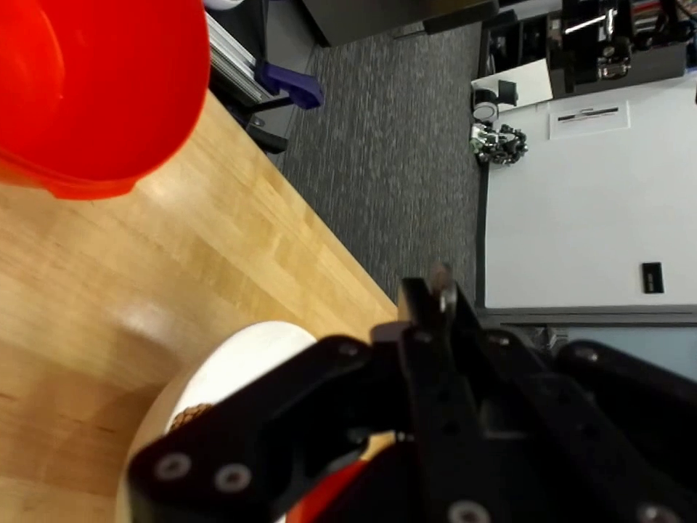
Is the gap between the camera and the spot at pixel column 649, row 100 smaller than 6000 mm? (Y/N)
Y
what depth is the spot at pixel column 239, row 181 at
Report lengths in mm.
384 mm
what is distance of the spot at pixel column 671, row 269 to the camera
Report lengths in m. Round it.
3.92 m
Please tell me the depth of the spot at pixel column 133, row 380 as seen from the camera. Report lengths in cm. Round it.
29 cm
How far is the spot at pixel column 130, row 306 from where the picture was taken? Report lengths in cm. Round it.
29 cm
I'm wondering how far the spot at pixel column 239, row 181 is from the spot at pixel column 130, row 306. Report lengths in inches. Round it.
5 in
